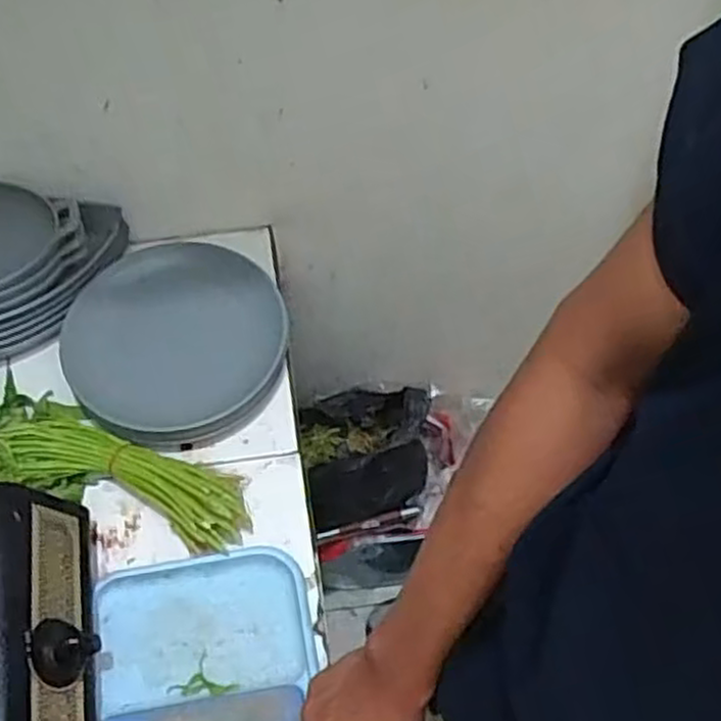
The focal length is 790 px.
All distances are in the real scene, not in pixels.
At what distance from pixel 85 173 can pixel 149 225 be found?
9.2 cm

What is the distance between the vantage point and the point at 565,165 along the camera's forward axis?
1.000 metres

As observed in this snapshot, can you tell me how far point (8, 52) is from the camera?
711mm

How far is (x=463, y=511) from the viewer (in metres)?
0.478

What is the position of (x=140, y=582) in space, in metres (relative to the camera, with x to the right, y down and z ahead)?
(-0.197, 0.199, 0.679)

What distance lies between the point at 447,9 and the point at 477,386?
0.639 metres

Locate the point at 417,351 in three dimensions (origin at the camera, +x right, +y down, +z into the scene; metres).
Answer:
(0.084, -0.011, 1.200)

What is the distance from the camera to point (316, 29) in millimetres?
742

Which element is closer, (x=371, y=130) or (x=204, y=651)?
(x=204, y=651)

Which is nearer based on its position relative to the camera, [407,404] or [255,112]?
[255,112]

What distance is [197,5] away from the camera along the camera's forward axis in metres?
0.686

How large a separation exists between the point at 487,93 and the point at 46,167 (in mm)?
465

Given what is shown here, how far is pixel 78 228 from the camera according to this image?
773 mm

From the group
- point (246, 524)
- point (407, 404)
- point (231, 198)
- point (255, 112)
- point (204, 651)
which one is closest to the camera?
point (204, 651)

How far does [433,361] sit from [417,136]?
0.425 metres

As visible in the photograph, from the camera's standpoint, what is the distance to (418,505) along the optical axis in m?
1.200

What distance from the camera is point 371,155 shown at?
2.901 feet

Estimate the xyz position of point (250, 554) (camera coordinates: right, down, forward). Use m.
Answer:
(-0.099, 0.175, 0.692)

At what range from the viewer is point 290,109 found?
0.801 m

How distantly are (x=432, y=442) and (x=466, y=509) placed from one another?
0.825 meters

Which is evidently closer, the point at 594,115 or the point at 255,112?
the point at 255,112

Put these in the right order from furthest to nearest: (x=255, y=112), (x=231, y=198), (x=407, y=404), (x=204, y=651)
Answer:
(x=407, y=404) → (x=231, y=198) → (x=255, y=112) → (x=204, y=651)

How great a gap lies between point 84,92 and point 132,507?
1.272 feet
